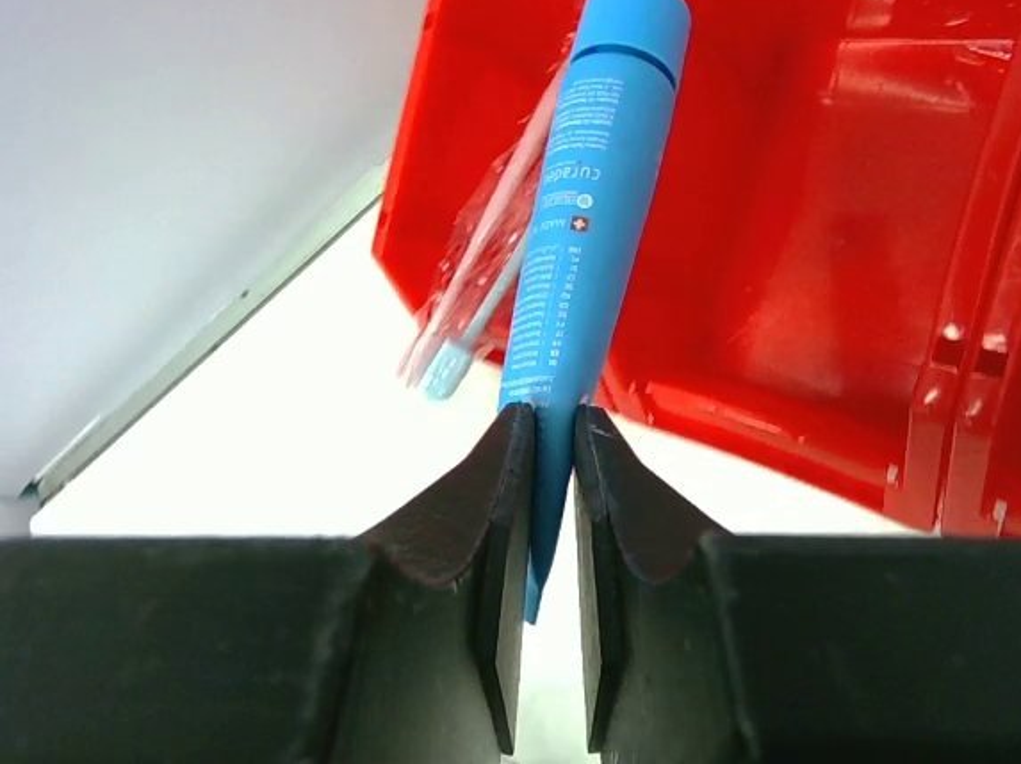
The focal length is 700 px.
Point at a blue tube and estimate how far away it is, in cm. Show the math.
Position in the image: (628, 56)
Edges: (520, 283), (619, 307)
Size in the image = √((619 − 520)² + (307 − 283)²) = 102 px
True size ≈ 2.2 cm
Depth = focal length × true size ÷ size in the image = 700 × 2.2 ÷ 102 = 15.1 cm
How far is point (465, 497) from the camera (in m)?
0.09
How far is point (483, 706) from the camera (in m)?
0.07
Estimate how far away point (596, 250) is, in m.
0.15
